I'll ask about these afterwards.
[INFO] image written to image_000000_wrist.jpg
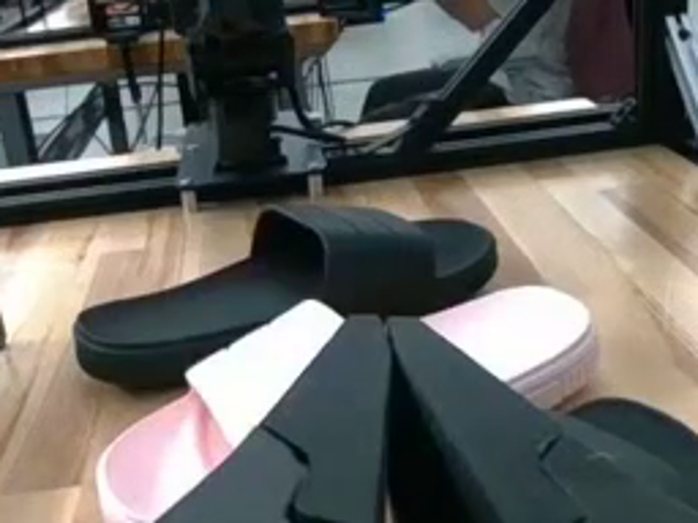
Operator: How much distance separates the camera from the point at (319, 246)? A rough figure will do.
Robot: 537 millimeters.
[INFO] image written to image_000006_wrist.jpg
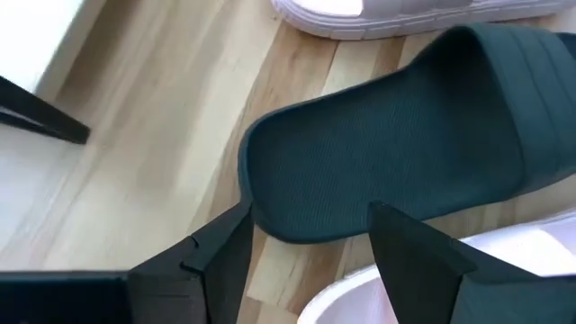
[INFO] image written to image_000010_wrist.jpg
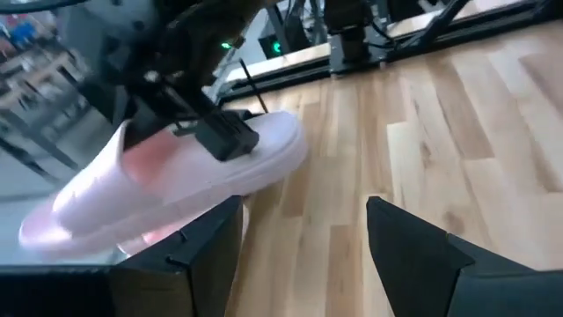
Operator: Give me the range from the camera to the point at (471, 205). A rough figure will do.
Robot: 355 millimeters.
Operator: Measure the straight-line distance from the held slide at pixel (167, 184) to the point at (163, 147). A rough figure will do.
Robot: 41 millimeters.
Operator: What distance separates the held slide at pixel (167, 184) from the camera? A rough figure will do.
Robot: 223 millimeters.
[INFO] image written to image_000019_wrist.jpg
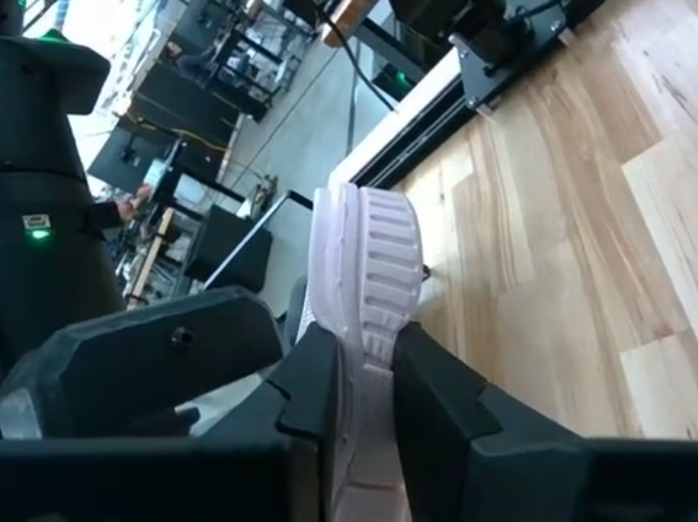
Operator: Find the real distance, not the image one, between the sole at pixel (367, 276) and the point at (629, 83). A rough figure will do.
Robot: 413 millimeters.
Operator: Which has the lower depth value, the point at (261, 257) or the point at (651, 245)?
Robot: The point at (651, 245).
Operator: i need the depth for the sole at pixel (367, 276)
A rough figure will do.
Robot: 105 millimeters.
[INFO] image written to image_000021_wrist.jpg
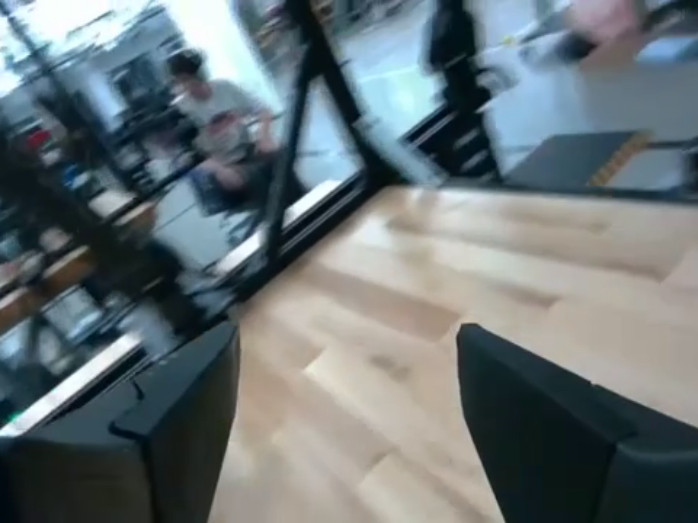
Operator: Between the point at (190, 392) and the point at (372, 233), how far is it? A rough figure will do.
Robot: 596 millimeters.
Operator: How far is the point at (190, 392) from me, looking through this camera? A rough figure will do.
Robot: 69 millimeters.
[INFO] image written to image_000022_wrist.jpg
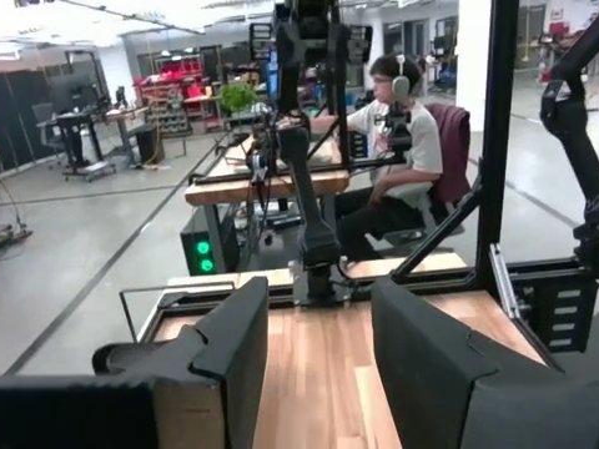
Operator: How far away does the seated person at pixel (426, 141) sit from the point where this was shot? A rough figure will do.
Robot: 2122 millimeters.
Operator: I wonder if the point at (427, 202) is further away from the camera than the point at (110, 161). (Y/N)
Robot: N.
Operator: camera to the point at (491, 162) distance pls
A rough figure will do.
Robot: 805 millimeters.
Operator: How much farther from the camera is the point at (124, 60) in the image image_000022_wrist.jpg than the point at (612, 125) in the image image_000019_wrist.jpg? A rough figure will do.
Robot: 4981 millimeters.
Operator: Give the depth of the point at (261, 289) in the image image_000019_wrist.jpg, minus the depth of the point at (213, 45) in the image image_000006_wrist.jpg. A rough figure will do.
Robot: 3405 millimeters.
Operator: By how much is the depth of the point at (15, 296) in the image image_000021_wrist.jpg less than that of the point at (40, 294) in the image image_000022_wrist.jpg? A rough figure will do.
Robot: 1472 millimeters.
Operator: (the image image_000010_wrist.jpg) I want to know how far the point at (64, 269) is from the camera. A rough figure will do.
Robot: 35 millimeters.
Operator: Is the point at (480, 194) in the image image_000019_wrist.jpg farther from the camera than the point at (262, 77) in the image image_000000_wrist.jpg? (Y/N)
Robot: N.
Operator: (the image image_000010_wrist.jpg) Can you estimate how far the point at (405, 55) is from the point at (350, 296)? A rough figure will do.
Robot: 518 millimeters.
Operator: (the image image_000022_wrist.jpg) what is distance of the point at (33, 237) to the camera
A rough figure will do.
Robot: 3942 millimeters.
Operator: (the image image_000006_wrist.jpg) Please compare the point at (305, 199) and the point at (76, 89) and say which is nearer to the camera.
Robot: The point at (305, 199).
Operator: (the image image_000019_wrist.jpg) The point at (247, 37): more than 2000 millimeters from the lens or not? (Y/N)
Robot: Y.
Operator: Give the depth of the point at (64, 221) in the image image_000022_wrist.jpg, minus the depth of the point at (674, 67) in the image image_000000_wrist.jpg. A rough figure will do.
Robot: 3526 millimeters.
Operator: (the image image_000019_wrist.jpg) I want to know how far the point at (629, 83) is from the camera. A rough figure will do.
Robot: 409 millimeters.
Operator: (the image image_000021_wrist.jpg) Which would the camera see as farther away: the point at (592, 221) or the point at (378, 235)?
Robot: The point at (378, 235).
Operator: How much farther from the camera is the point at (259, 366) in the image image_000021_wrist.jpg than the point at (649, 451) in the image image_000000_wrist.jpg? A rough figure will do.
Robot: 194 millimeters.
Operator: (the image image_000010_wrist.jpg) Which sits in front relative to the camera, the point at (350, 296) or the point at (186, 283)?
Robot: The point at (186, 283).
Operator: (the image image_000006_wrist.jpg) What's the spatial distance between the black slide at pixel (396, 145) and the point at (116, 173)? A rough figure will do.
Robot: 169 millimeters.
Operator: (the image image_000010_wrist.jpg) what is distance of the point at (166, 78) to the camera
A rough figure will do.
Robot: 216 millimeters.
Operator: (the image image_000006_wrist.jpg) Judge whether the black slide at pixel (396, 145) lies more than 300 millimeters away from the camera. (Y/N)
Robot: N.
